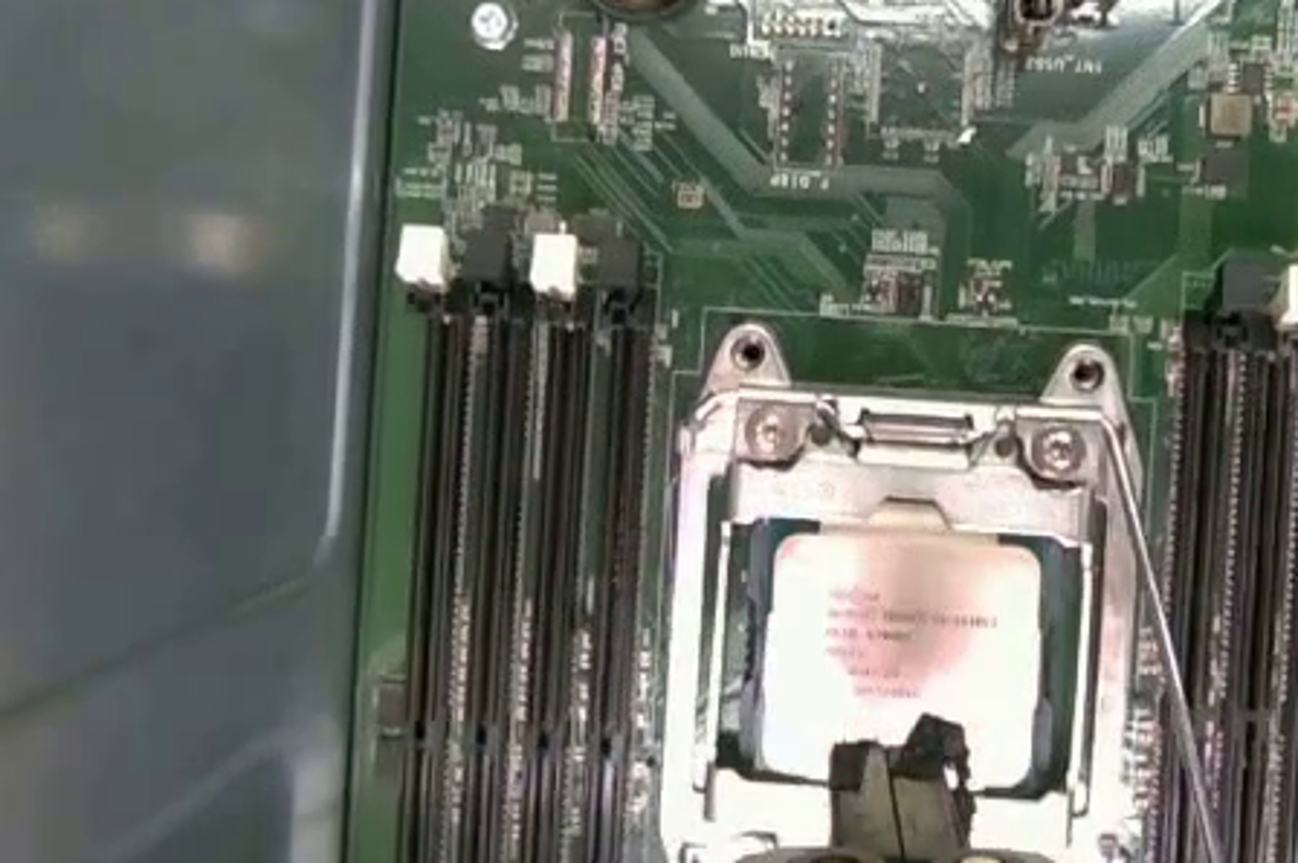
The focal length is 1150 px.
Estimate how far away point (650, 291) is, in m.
0.194
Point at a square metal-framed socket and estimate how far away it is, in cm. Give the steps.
Pixel: (896, 557)
Edge pixels: (671, 609), (1134, 617)
Size in the image = √((1134 − 671)² + (617 − 609)²) = 463 px
Real size ≈ 7.7 cm
Distance = focal length × real size / size in the image = 1150 × 7.7 / 463 = 19.1 cm
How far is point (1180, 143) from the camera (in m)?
0.193
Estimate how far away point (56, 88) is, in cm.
11.7
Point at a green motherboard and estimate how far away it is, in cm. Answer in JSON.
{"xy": [934, 94], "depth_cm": 19.4}
